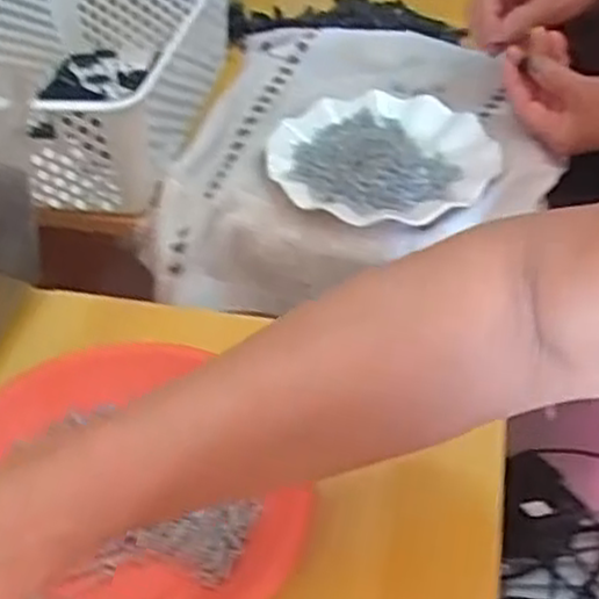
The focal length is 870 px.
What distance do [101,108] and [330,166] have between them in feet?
0.606

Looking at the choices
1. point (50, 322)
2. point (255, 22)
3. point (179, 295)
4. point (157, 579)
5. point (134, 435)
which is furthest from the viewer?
point (255, 22)

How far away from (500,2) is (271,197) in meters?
0.272

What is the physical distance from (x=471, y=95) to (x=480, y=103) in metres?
0.013

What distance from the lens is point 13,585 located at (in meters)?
0.268

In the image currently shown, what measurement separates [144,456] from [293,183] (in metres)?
0.425

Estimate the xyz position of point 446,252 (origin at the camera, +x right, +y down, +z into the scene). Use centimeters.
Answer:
(6.1, -2.0, 36.2)

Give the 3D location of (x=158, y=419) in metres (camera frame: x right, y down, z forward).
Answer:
(-0.050, 0.043, 0.310)

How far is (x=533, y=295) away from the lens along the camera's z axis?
1.127 feet

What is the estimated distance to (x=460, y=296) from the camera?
0.346 metres

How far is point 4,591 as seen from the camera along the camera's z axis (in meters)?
0.267

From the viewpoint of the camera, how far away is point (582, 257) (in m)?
0.341

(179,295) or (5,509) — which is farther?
(179,295)

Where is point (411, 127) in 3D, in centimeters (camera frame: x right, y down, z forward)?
(10.1, -15.5, 78.1)

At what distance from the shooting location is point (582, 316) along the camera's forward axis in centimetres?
33.2

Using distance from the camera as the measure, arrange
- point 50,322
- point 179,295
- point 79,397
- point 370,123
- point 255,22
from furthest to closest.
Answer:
point 255,22 > point 370,123 > point 179,295 > point 50,322 > point 79,397

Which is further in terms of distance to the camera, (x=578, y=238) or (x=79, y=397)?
(x=79, y=397)

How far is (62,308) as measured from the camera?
0.576m

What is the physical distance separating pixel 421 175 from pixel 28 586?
19.30 inches

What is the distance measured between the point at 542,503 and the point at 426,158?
309 mm

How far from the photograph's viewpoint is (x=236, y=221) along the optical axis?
67.8cm

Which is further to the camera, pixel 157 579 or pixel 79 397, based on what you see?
pixel 79 397

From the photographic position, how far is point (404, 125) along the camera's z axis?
30.86 inches
